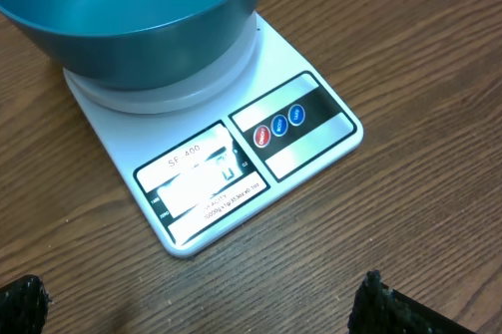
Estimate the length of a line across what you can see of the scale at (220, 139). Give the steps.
Real size ≈ 14.9 cm
Edge pixels: (117, 169), (301, 57)
Size in pixels = √((301 − 117)² + (169 − 57)²) = 215 px
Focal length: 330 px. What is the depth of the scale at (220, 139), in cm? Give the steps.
Distance from the camera = focal length × real size ÷ size in pixels = 330 × 14.9 ÷ 215 = 22.9 cm
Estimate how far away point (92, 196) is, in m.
0.22
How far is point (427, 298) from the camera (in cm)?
18.4
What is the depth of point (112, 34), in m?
0.14
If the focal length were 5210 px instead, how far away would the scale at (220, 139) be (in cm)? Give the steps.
Distance from the camera = focal length × real size ÷ size in pixels = 5210 × 14.9 ÷ 215 = 361.1 cm
